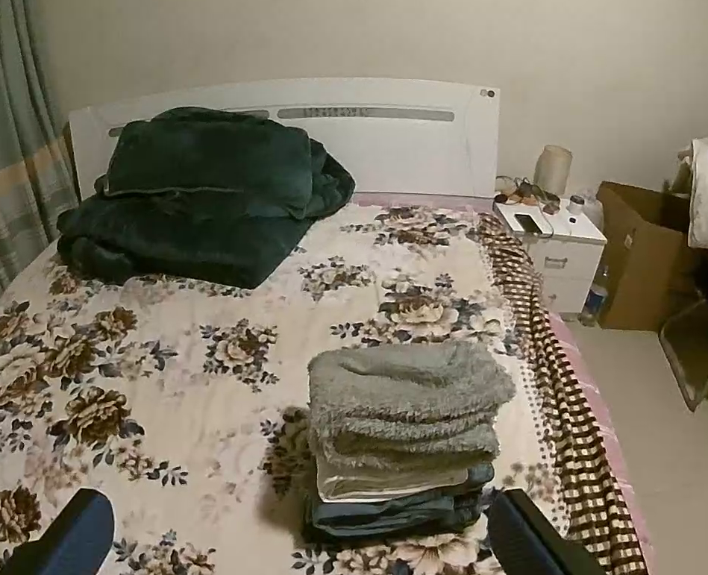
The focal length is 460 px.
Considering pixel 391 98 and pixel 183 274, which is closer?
pixel 183 274

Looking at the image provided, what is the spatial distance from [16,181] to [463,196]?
1.773 m

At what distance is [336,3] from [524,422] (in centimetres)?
154.7

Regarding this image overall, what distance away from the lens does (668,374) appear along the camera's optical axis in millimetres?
1685

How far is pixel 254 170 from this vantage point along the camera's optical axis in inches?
55.75

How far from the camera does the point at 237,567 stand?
23.63 inches

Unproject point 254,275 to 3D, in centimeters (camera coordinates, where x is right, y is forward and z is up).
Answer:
(-26.5, 121.9, 3.5)

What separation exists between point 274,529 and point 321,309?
0.589 m

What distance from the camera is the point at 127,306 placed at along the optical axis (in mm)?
1121

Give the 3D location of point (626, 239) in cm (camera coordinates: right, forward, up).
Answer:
(115.8, 170.2, 24.0)

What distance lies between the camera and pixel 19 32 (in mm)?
1250

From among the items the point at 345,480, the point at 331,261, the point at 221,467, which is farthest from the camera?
the point at 331,261

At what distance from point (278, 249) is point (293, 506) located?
0.791m

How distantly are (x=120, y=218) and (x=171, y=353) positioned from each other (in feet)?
1.644

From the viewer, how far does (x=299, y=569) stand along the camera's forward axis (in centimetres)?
60.6

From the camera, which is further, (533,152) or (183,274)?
(533,152)

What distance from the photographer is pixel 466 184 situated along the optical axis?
1.812 metres

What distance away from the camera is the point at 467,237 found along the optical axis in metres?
1.491

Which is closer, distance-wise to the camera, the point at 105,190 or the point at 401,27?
the point at 105,190

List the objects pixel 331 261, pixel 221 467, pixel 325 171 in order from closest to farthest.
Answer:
pixel 221 467 < pixel 331 261 < pixel 325 171

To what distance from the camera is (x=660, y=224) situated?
6.452 ft

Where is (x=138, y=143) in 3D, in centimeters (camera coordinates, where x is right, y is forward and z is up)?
(-69.3, 135.5, 50.2)

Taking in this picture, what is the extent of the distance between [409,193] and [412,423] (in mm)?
1369
